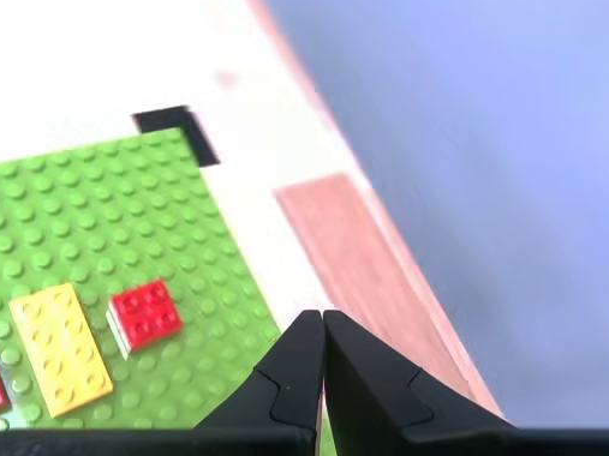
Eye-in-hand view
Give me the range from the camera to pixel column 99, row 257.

0.293 metres

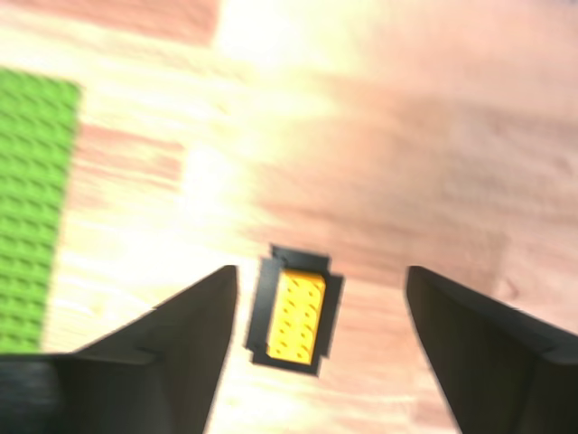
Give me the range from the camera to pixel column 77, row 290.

0.298 metres

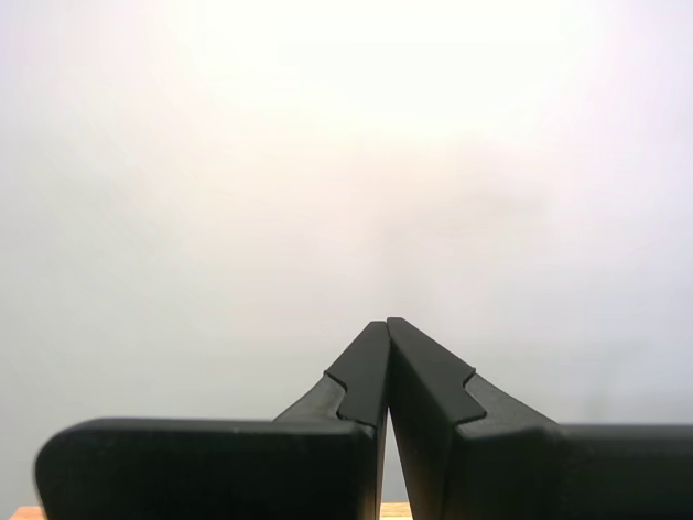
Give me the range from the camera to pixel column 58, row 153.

0.822 metres

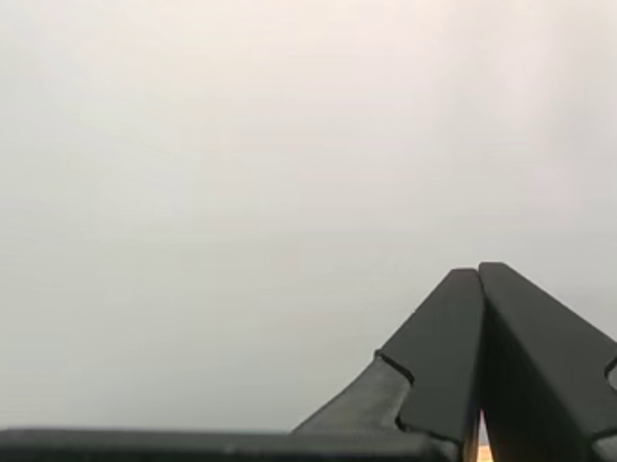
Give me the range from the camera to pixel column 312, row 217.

0.956 metres

